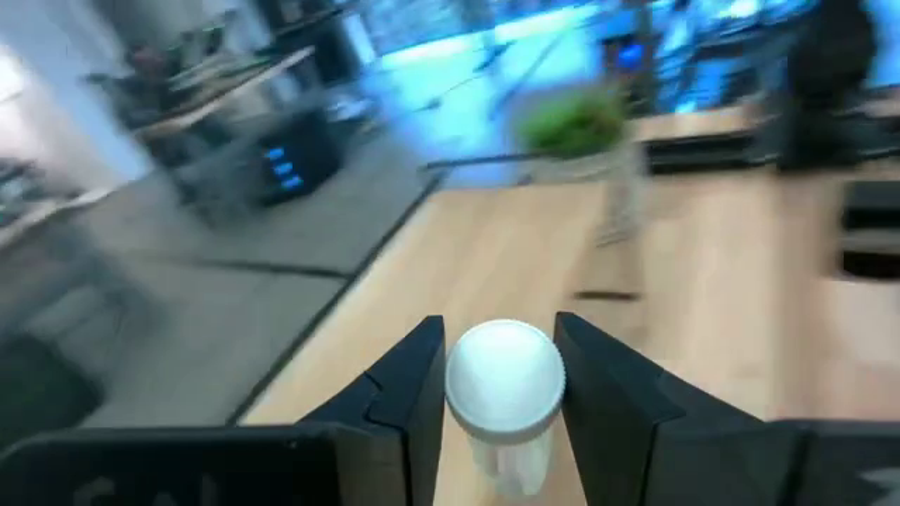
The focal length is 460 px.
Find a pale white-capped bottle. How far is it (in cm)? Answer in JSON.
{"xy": [505, 387], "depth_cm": 9.0}
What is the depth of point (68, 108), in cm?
344.2
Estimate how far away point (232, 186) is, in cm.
321.6
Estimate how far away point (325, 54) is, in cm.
386.4
